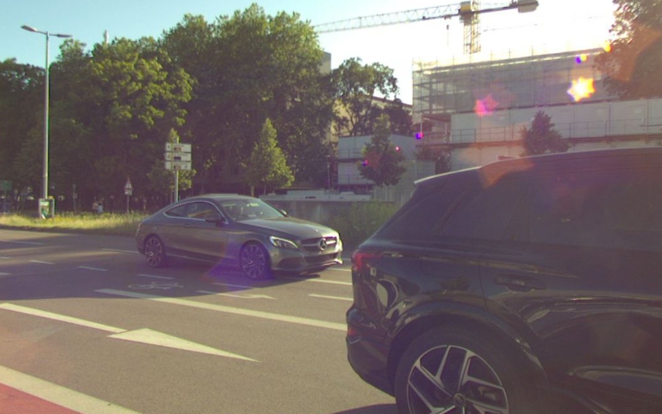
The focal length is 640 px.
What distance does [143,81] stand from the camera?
218ft

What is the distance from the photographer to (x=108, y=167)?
199ft

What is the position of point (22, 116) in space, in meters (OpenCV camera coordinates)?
(-35.72, -10.19, 72.46)

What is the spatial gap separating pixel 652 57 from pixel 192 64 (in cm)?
5020

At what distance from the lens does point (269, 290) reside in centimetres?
970

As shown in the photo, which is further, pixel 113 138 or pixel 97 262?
pixel 113 138

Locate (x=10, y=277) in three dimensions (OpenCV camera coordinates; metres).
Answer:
(-5.85, 1.25, 11.50)

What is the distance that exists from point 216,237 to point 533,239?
844cm

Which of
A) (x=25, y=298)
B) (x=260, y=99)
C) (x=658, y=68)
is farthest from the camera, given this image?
(x=260, y=99)

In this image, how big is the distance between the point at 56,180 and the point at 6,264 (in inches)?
1873

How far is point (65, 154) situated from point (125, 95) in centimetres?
792

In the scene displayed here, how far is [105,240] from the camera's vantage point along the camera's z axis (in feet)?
66.6

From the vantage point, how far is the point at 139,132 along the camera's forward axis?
224 ft

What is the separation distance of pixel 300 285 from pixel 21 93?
77.0 metres

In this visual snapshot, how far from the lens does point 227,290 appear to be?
970cm

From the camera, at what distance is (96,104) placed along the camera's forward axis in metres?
59.0

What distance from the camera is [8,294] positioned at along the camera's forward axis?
379 inches

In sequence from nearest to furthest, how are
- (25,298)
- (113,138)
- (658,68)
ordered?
(25,298) < (658,68) < (113,138)

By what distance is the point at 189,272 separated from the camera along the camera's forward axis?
473 inches

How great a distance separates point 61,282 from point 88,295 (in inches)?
72.8

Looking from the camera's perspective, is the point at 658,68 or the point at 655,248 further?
the point at 658,68

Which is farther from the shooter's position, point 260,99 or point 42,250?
point 260,99

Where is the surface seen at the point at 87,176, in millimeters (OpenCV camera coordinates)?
(-25810, -3149, 66793)
